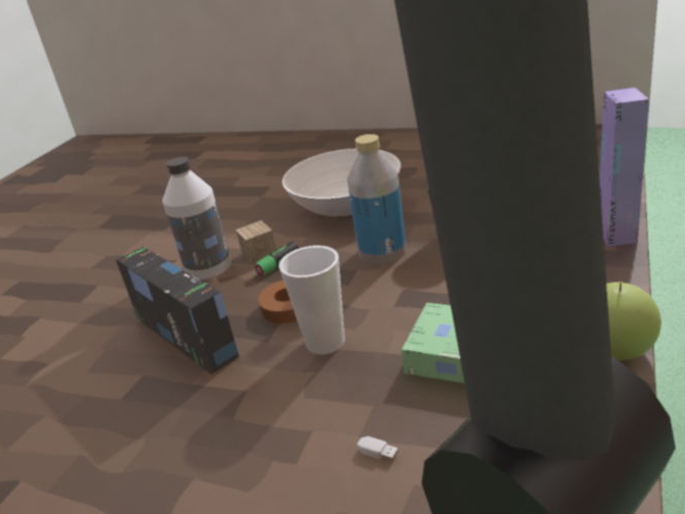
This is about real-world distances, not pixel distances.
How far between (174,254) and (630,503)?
2.683ft

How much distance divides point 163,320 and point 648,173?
7.708 ft

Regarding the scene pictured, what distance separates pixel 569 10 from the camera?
9.64 inches

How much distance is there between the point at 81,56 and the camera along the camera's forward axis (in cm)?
155.5

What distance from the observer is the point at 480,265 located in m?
0.29

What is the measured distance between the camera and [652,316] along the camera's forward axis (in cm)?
65.1

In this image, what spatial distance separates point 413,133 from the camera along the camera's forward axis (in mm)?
1336

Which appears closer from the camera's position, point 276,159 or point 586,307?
point 586,307

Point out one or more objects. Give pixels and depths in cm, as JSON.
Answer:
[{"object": "plug", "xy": [376, 448], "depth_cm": 62.2}, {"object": "bottle", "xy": [195, 221], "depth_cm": 91.7}, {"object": "cup", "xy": [316, 296], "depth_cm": 72.2}, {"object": "box", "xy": [179, 308], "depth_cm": 74.7}]

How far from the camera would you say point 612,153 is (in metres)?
0.81

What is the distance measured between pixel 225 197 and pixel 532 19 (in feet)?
3.28

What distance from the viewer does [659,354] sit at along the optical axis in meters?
1.75

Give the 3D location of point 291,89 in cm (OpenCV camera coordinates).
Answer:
(-10.8, -35.3, 141.8)

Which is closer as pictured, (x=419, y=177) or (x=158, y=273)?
(x=158, y=273)

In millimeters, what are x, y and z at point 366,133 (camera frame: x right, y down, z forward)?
(49, -253, 1376)

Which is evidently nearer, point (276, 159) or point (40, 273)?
point (40, 273)

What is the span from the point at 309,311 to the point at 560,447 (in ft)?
1.43

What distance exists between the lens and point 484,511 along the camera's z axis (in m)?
0.34
